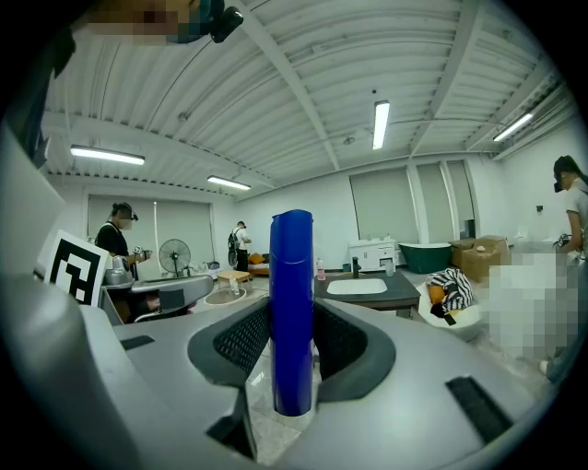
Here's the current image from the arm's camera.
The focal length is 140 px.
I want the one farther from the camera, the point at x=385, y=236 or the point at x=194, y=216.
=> point at x=194, y=216
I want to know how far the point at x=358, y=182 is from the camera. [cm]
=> 322
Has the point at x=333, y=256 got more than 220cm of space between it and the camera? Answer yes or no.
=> Yes
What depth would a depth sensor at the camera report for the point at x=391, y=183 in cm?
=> 290
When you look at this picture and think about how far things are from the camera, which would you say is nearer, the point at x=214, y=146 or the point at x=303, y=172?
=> point at x=214, y=146
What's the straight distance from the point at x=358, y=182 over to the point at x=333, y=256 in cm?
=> 203
